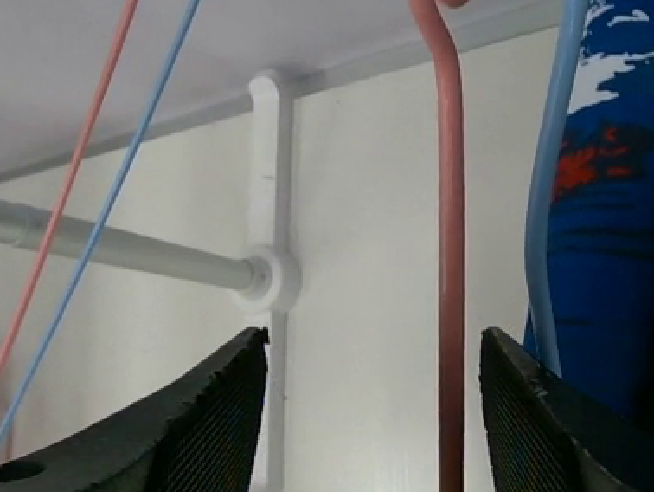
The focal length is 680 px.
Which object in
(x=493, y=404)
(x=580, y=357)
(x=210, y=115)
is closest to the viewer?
(x=493, y=404)

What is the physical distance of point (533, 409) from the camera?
0.319ft

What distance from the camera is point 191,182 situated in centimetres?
67.5

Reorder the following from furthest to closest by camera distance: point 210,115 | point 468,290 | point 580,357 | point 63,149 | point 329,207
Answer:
point 63,149 → point 210,115 → point 329,207 → point 468,290 → point 580,357

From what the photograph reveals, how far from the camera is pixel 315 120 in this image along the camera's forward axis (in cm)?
59.6

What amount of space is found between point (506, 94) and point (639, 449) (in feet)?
1.460

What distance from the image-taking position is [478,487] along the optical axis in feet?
1.492

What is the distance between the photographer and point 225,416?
109 millimetres

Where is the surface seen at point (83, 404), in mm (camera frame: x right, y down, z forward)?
(-245, 160, 708)

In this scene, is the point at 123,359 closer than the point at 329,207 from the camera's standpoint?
No

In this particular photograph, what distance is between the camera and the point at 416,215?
521mm

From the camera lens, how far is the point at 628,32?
0.195 meters

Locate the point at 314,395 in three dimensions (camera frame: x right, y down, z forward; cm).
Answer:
(-1.0, 12.0, 54.6)

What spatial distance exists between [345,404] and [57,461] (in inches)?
18.17

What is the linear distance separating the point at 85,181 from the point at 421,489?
0.507 metres

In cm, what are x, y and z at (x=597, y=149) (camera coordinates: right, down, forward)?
(7.9, -2.8, 19.2)

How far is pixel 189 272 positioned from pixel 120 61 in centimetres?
22.6

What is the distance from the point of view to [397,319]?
51.5cm

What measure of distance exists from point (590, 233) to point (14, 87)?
0.608 metres

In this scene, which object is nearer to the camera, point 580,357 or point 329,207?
point 580,357

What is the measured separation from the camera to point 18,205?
372mm

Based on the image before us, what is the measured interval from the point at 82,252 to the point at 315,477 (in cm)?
25.5
